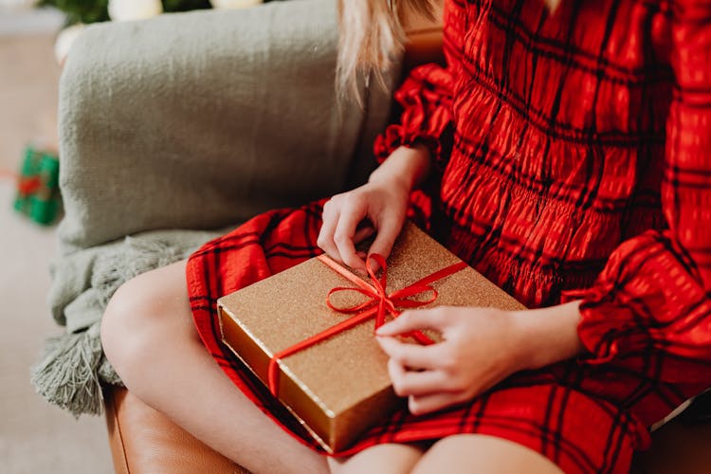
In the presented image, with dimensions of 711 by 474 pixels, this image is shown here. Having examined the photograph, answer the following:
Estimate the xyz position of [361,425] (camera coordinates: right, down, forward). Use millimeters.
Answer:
(5, 154, 536)

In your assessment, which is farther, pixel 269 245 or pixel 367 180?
pixel 367 180

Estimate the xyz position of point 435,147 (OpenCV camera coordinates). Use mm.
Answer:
(94, -105, 765)

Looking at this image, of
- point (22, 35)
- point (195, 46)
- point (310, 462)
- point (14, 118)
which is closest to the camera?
point (310, 462)

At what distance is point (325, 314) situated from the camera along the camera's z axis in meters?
0.58

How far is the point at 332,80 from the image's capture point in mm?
869

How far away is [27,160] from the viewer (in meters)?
1.48

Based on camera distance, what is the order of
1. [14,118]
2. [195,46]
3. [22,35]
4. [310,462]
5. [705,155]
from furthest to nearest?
[22,35] > [14,118] > [195,46] > [310,462] > [705,155]

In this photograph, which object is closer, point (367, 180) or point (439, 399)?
point (439, 399)

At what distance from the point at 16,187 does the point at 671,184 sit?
1427mm

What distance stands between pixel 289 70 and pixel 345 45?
0.33 feet

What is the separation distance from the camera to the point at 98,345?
0.77 metres

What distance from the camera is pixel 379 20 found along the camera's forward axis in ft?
2.45

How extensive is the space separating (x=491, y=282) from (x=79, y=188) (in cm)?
55

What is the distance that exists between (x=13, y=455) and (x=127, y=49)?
0.65 meters

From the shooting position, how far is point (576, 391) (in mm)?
565

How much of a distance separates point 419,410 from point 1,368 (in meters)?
0.92

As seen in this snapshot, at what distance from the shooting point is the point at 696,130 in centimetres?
50

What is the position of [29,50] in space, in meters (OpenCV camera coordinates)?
(-1.06, -0.61, 2.13)

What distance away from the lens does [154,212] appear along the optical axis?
2.92 ft

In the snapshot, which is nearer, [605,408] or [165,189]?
[605,408]

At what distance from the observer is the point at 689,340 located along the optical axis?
53 centimetres

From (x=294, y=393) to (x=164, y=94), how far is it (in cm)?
46
